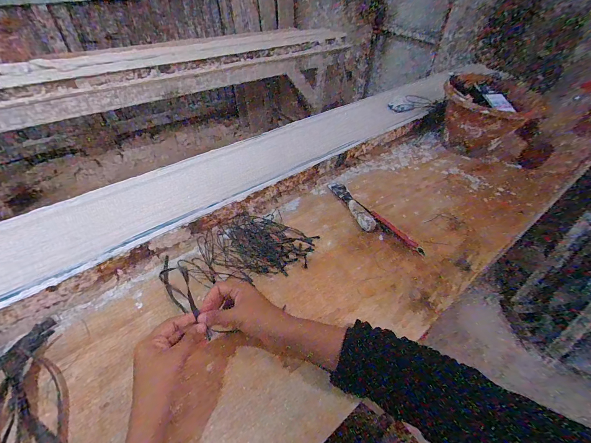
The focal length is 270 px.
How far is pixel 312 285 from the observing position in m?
0.494

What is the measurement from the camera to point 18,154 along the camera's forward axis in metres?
1.920

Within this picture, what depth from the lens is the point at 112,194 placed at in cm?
59.3

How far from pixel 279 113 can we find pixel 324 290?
2252 millimetres

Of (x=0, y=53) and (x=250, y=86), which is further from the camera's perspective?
(x=250, y=86)

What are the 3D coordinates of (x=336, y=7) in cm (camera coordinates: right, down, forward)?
(31.0, -162.9, 207.7)

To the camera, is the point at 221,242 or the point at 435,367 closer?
the point at 435,367

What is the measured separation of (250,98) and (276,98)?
249 millimetres

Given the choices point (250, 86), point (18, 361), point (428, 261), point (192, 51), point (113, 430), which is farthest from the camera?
point (250, 86)

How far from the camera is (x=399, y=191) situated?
2.232ft

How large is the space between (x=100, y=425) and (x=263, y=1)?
8.459ft

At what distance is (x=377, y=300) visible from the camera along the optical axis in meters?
0.474

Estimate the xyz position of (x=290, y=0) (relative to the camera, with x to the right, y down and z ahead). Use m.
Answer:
(-0.040, -1.829, 2.259)

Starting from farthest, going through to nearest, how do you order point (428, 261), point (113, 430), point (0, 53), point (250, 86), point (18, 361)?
point (250, 86) → point (0, 53) → point (428, 261) → point (18, 361) → point (113, 430)

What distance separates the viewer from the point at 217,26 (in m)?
2.137

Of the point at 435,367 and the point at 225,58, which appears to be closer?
the point at 435,367

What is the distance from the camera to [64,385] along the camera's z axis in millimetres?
366

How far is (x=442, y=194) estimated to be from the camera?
68.4cm

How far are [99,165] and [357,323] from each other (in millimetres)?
2465

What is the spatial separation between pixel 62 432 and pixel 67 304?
7.24 inches

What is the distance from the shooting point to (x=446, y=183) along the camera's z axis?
0.712m

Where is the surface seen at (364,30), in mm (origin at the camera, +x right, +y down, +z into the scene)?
(475, -1306, 1871)

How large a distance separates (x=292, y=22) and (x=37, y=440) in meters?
2.904
